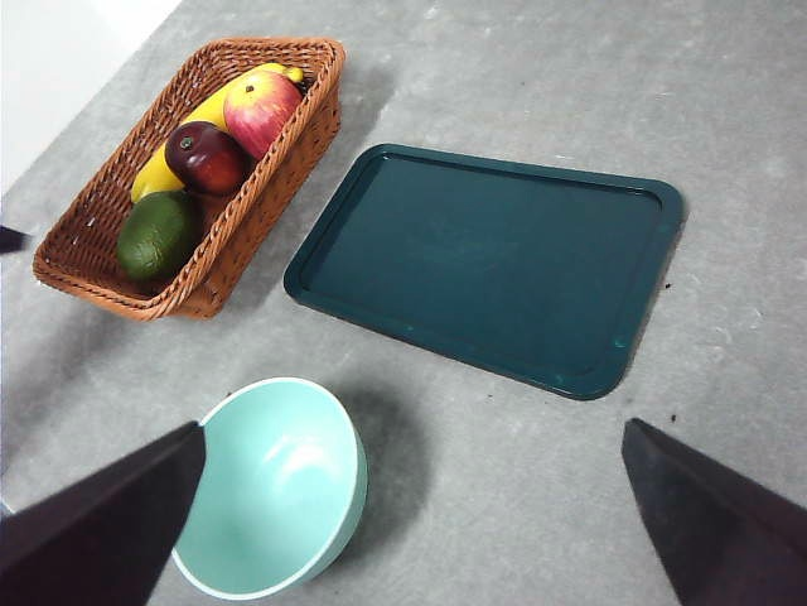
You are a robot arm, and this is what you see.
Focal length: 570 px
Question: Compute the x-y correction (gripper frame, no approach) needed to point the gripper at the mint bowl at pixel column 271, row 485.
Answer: 9.2 centimetres left, then 17.2 centimetres down

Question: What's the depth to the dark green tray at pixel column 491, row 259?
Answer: 40.2 centimetres

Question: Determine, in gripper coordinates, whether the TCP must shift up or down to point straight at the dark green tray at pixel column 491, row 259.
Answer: down

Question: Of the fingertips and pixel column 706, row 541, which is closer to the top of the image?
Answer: the fingertips

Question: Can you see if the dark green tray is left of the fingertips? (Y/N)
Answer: N

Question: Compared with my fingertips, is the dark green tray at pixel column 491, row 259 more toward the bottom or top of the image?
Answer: top

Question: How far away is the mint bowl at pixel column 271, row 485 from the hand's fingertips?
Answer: 27.6 centimetres

